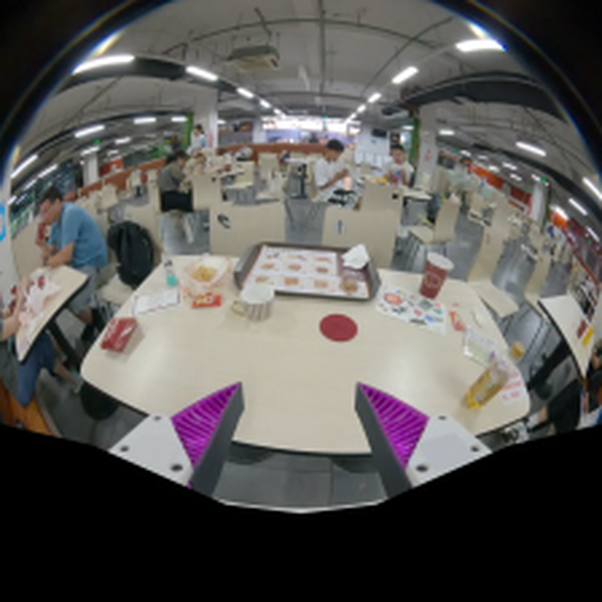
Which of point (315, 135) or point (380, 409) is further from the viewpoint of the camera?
point (315, 135)

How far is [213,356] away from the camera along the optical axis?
0.465m

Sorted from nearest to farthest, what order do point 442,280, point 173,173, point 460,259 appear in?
point 442,280 → point 173,173 → point 460,259

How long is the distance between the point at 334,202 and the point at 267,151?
190.79 inches

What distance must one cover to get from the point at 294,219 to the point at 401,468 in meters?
3.648

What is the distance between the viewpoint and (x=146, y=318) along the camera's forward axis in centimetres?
53.3

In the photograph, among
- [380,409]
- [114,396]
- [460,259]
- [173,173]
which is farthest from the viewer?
[460,259]

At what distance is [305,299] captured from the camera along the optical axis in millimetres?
633

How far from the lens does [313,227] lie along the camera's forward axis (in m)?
3.223

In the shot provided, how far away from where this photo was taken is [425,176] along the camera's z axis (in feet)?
14.543

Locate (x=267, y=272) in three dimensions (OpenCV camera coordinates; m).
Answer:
(-0.108, -0.083, 0.718)

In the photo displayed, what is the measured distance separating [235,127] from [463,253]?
7348 millimetres

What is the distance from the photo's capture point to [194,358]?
0.453 meters

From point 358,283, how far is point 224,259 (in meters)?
0.463

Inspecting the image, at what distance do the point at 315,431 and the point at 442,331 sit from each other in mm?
426

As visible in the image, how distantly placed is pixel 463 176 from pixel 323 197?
214.97 inches

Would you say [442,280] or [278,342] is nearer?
[278,342]

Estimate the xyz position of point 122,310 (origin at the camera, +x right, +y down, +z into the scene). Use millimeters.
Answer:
(-539, 32, 547)

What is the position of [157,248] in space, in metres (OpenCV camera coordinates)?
(-0.882, -0.311, 1.204)

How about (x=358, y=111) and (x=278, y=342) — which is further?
(x=358, y=111)

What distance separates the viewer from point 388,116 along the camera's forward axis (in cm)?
538.3

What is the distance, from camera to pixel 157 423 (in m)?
0.080

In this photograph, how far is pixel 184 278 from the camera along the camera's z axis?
2.017 ft
